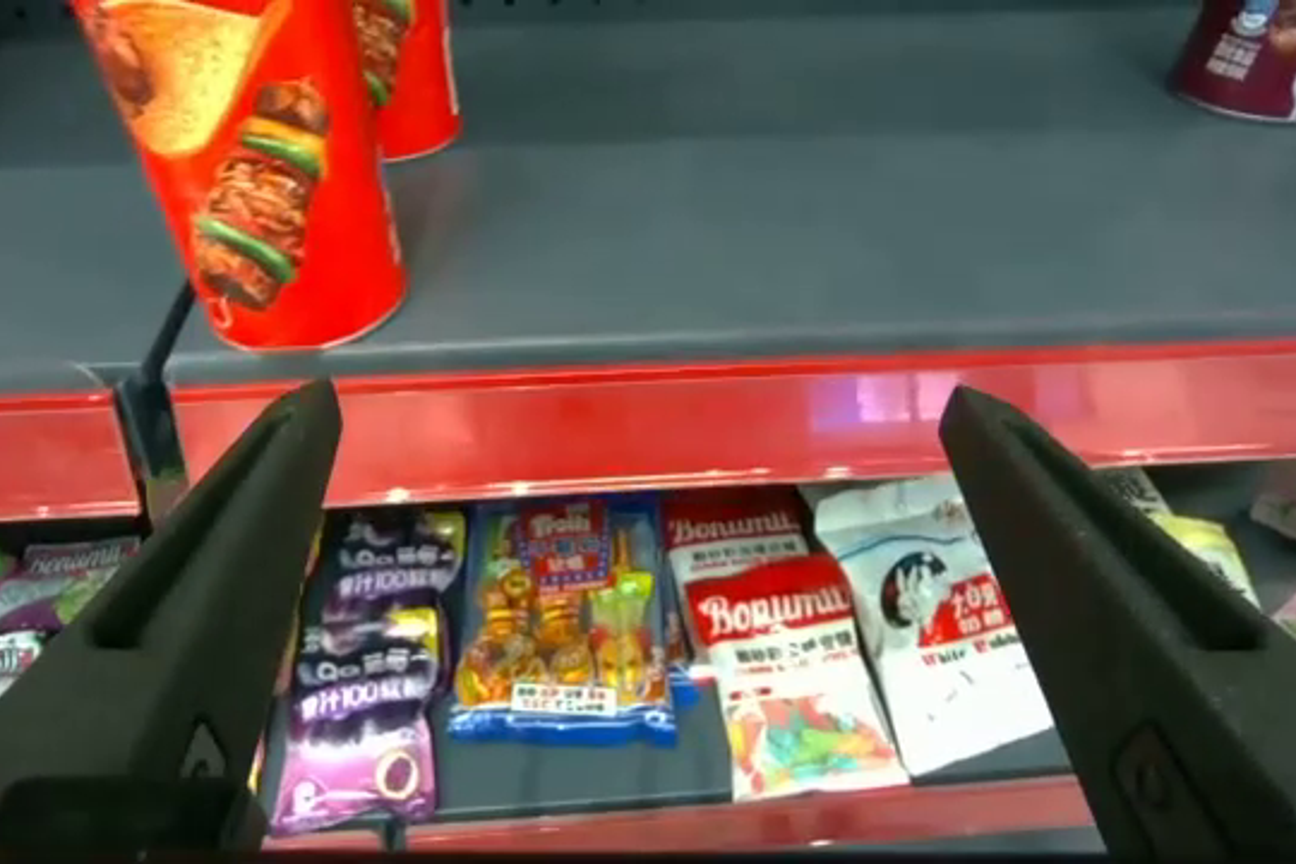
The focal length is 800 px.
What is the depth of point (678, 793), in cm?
54.0
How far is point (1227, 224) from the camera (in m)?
0.288
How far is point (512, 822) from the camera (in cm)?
52.9
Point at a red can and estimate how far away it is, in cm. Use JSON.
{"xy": [234, 80], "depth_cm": 18.7}
